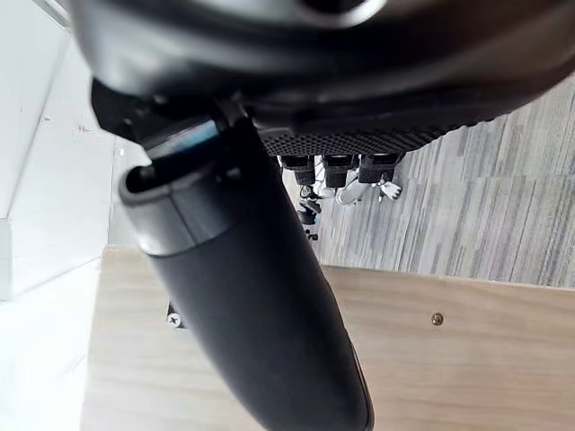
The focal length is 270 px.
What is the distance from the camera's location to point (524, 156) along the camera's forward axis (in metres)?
0.83

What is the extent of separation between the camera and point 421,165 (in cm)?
127.0

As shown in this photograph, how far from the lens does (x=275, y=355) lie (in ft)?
0.21

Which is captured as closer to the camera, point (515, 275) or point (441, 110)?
point (441, 110)

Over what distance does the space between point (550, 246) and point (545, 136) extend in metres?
0.32

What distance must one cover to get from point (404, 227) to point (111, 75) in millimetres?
1422

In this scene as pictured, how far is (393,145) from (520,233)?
0.99m

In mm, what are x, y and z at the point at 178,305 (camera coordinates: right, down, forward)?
(-26, 20, 61)

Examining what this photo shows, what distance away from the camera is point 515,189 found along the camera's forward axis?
0.84 m

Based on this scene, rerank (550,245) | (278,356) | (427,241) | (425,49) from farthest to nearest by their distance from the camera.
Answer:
(427,241), (550,245), (278,356), (425,49)

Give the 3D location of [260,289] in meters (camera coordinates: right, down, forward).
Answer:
(-0.007, 0.015, 0.058)

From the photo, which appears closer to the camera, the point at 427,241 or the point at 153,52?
the point at 153,52

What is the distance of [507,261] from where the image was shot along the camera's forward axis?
83.8 centimetres

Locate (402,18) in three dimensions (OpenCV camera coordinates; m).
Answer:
(0.016, -0.029, 0.039)

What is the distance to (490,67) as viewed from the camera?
1.82 inches

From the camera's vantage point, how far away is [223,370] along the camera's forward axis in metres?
0.07

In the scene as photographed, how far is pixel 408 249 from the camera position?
1304 millimetres

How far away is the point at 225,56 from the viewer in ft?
0.14

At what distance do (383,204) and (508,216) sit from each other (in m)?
0.74

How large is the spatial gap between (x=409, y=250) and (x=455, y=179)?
1.282 ft

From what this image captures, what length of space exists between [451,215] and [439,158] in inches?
10.50

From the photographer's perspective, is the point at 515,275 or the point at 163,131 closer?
the point at 163,131

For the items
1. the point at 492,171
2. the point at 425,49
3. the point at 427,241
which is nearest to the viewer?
the point at 425,49
